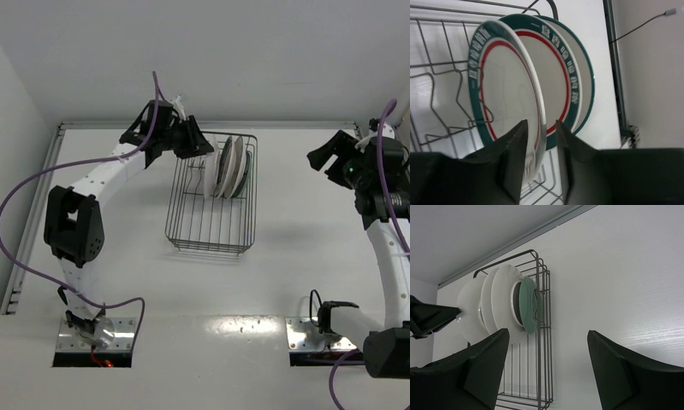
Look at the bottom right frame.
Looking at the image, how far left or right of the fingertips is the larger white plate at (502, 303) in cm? Left 9.8cm
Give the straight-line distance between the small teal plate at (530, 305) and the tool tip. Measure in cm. About 25.4cm
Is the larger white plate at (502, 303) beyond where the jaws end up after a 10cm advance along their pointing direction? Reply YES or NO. YES
